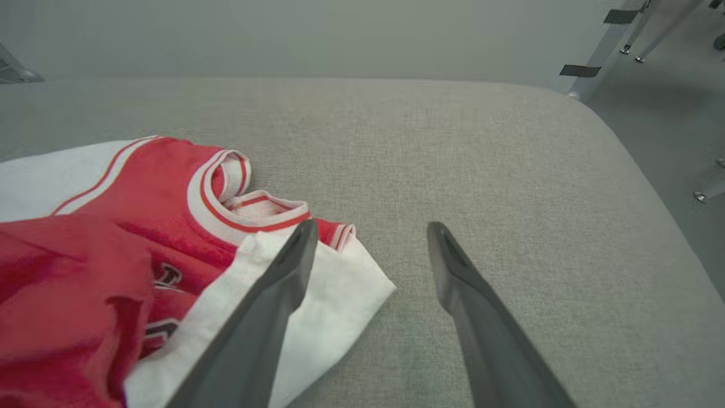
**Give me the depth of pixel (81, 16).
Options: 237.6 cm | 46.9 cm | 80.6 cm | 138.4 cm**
46.9 cm

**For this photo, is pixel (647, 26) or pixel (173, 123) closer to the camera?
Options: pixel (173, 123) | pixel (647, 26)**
pixel (173, 123)

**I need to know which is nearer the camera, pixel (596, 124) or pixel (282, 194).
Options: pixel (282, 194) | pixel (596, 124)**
pixel (282, 194)

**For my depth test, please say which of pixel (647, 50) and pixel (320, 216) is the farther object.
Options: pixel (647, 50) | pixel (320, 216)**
pixel (647, 50)

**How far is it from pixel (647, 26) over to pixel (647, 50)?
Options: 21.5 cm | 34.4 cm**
34.4 cm

